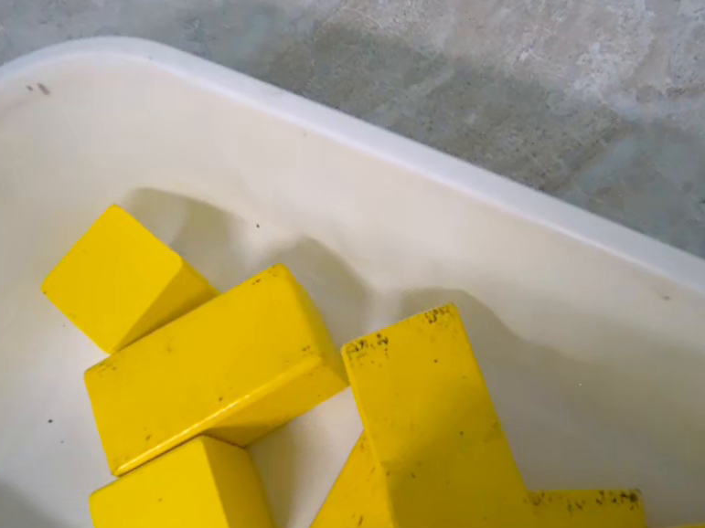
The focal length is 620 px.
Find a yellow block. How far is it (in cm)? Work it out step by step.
Position in the image: (215, 368)
Edge pixels: (101, 437), (323, 322)
Apparent span = √((323 − 101)² + (437 − 322)²) = 250 px
True span ≈ 6.0 cm
Distance from the camera = focal length × true span / apparent span = 620 × 6.0 / 250 = 14.9 cm
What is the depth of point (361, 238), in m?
0.157
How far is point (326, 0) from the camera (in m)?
0.223
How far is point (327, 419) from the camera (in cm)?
17.2
